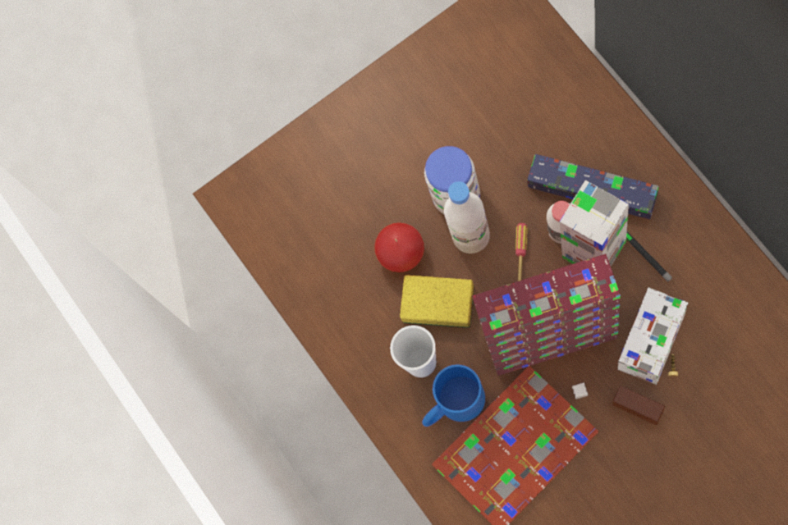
Distance from the pen near column 648, row 257 to the jar near column 449, row 172 (m)? Number only.
Answer:
0.34
Quick one: depth of point column 290, row 35 (m)? Number only.
Answer:
3.28
From this vantage point, how far off is the jar near column 449, row 172 (m)? Number only.
Answer:
2.31
How far from the camera would you say the sponge near column 437, row 301 is (m)? Number only.
Answer:
2.37
Let me know the depth of the box near column 652, row 335. Report lengths in m. Number only.
Answer:
2.27
